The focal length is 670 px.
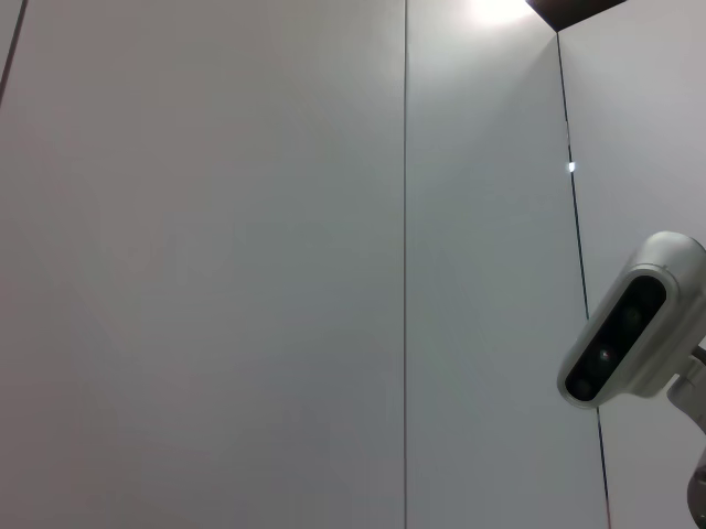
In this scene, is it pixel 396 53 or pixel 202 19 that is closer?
pixel 202 19

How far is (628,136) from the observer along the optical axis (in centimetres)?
98.8

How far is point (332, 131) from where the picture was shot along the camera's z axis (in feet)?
2.148

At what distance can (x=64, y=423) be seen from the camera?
0.412 meters

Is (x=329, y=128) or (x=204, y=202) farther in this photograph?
(x=329, y=128)

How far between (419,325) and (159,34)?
36.2 centimetres

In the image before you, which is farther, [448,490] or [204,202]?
[448,490]

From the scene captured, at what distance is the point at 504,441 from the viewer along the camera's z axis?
74.8 centimetres

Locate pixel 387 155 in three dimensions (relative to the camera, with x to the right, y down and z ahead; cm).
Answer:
(4.5, -11.9, 71.3)

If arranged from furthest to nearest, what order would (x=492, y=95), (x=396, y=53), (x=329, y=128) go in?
(x=492, y=95), (x=396, y=53), (x=329, y=128)

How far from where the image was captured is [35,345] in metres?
0.412

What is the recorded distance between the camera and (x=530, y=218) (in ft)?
3.000

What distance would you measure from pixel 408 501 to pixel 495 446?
16.2cm

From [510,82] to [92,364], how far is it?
744 millimetres

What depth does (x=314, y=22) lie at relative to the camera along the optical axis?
0.674 m

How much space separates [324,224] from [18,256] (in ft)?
0.887

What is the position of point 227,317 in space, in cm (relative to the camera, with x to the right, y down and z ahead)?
(-9.0, 3.8, 51.1)

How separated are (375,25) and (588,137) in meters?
0.450

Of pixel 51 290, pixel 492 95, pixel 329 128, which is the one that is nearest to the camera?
pixel 51 290

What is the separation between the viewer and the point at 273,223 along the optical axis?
568mm

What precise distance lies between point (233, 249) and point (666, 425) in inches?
25.59

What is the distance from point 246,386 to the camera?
0.509m

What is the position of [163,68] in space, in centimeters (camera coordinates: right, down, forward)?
(-14.1, -15.5, 52.6)
